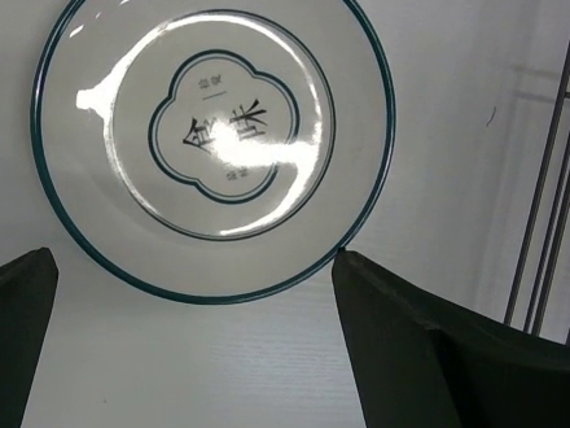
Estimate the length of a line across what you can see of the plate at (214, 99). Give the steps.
Actual size ~ 18.6 cm
Edge pixels: (31, 117), (394, 117)
Size in pixels = 394 - 31 = 363 px
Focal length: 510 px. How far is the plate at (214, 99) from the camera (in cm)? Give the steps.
Distance from the camera = focal length * actual size / size in pixels = 510 * 18.6 / 363 = 26.1 cm
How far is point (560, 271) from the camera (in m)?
0.30
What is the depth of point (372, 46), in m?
0.27
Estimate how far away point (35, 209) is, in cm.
25.5
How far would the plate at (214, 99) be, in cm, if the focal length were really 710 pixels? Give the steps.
Distance from the camera = focal length * actual size / size in pixels = 710 * 18.6 / 363 = 36.4 cm
